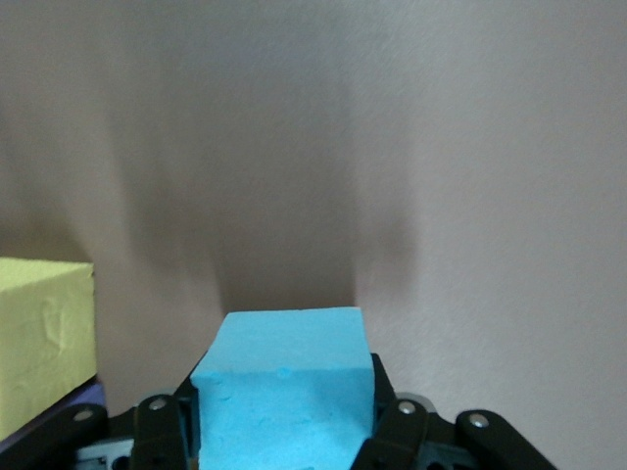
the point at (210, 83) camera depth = 18.6 cm.
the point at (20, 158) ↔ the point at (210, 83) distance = 11.1 cm.
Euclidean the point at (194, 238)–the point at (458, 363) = 14.9 cm.
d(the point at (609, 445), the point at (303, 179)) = 20.1 cm.
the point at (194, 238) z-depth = 19.6 cm.
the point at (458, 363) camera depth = 19.1 cm.
